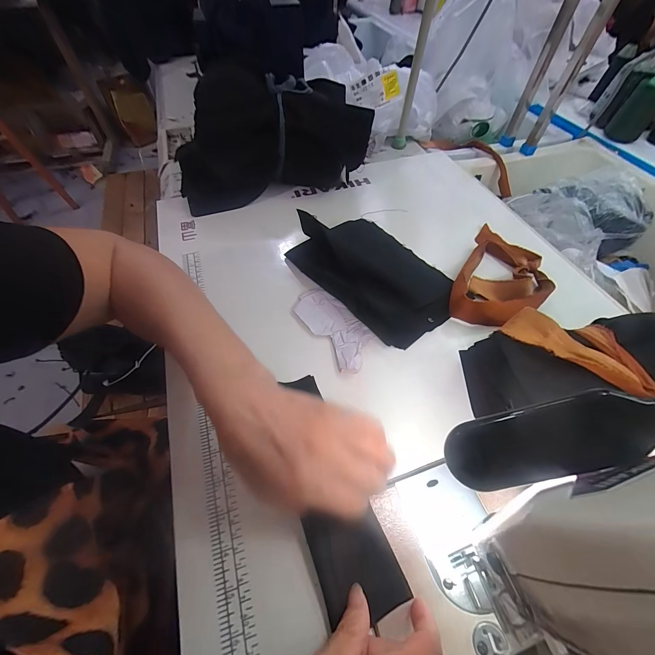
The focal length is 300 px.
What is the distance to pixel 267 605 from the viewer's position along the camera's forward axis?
0.228 meters

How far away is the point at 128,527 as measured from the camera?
285mm

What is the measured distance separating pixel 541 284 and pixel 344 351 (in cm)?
27.3

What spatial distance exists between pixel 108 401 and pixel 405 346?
0.543 m

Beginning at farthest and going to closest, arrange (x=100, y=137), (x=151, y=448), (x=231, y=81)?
(x=100, y=137) → (x=231, y=81) → (x=151, y=448)

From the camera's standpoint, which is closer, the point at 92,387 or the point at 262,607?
the point at 262,607

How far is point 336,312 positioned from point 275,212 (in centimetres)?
22.0

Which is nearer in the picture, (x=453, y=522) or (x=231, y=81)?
(x=453, y=522)

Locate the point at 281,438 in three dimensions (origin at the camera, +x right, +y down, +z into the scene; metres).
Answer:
(-0.030, 0.072, 0.197)

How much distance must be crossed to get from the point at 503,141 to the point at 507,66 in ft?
0.947

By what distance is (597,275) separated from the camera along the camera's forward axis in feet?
1.559

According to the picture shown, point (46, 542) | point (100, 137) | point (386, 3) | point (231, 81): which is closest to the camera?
point (46, 542)

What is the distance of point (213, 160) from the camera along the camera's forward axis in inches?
17.73

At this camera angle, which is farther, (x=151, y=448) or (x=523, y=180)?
(x=523, y=180)

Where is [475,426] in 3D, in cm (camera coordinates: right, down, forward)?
(6.5, 4.3, 13.2)

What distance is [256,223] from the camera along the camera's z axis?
18.50 inches

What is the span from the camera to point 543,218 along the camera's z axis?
0.521 metres

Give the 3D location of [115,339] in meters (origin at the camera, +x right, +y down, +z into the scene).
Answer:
(-0.369, 0.021, 0.527)

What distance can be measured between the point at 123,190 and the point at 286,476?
121.7cm

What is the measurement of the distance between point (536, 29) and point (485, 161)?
1.658 ft

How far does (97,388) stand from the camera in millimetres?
545

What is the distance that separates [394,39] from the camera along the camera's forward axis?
1.078 metres

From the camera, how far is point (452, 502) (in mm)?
261
